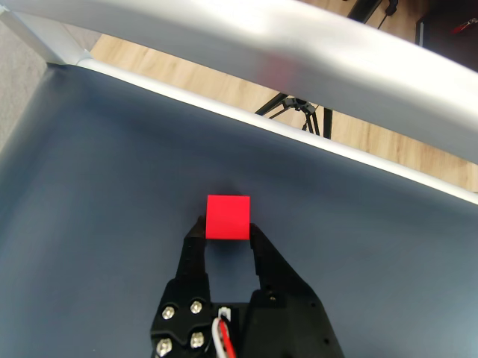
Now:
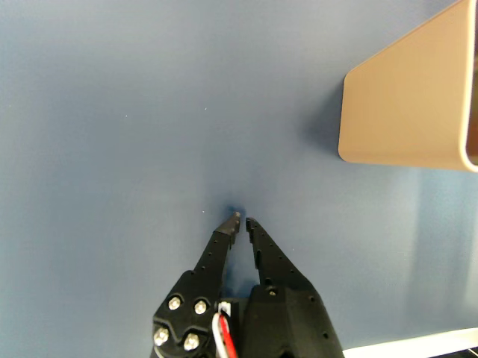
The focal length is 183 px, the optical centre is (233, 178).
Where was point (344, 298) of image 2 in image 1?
out of view
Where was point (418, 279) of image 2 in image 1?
out of view
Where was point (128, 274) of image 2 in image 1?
out of view
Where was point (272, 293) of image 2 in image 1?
on the gripper
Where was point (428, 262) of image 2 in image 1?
out of view
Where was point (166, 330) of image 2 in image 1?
on the gripper
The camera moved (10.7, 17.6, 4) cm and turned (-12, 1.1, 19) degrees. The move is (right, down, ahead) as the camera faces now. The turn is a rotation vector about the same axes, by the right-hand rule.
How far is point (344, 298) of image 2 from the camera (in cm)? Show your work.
Match in image 1: out of view, so can't triangulate
Estimated depth ≈ 15.9 cm
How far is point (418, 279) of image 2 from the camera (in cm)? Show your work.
Match in image 1: out of view, so can't triangulate
Estimated depth ≈ 16.0 cm
